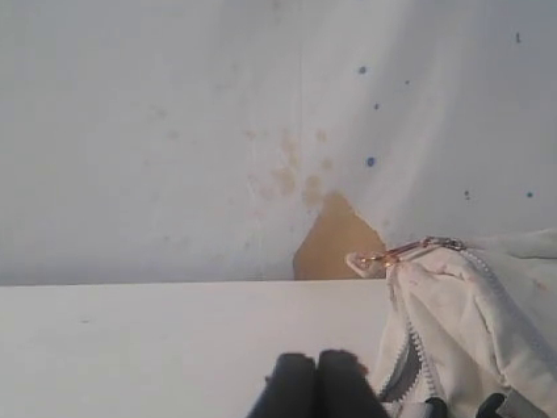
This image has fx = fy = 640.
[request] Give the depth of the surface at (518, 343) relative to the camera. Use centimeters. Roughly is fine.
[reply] 32 centimeters.
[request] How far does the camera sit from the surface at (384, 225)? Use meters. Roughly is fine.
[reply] 0.77 meters.
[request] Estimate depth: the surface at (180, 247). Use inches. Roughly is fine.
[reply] 32 inches.
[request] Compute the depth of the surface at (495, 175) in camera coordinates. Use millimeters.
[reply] 737 millimeters.
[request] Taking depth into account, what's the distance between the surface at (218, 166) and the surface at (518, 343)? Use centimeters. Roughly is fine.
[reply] 50 centimeters.
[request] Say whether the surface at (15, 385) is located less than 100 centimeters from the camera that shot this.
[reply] Yes.
